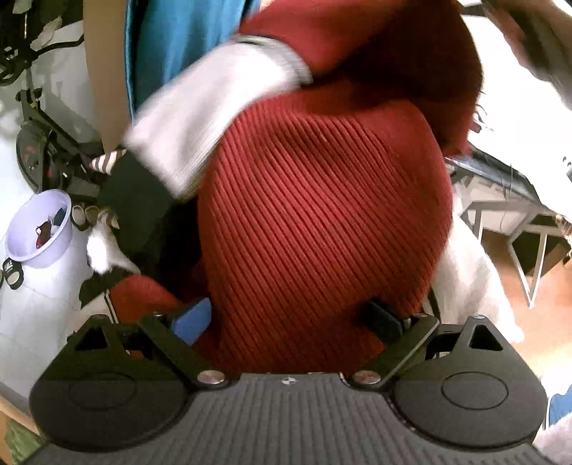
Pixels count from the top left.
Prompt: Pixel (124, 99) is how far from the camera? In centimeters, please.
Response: 40.0 cm

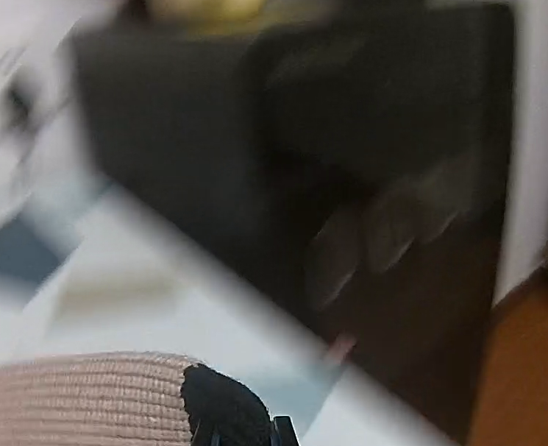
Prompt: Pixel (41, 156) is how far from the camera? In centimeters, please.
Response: 53.5 cm

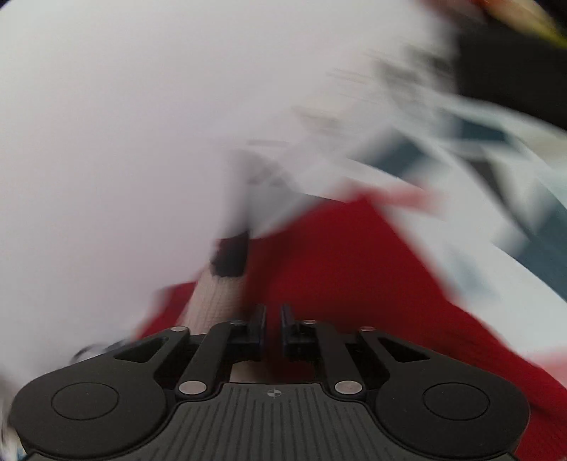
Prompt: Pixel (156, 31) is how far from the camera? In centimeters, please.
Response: 24.5 cm

